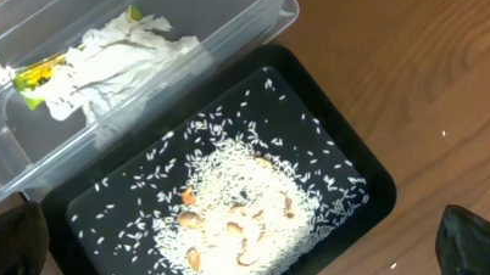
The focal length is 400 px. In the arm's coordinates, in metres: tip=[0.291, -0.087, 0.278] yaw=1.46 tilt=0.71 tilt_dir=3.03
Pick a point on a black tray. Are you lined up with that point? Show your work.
Black tray: pixel (89, 268)
Going straight down, the gripper lands at: (237, 217)
Error right in the picture ≈ -0.135 m
Error up in the picture ≈ -0.046 m
Picture right, in the arm's axes = (cos(yaw), sin(yaw)) = (cos(1.46), sin(1.46)) = (0.111, 0.994)
Picture up, in the arm's axes = (-sin(yaw), cos(yaw)) = (-0.994, 0.111)
Move = error right × picture right + error up × picture up = -0.135 × (0.111, 0.994) + (-0.046) × (-0.994, 0.111) = (0.031, -0.139) m
New position = tip + move = (0.291, -0.087) + (0.031, -0.139) = (0.322, -0.226) m
Distance to move = √(0.031² + (-0.139)²) = 0.142 m
Lined up (within 0.02 m)? 0.142 ≥ 0.02, so no
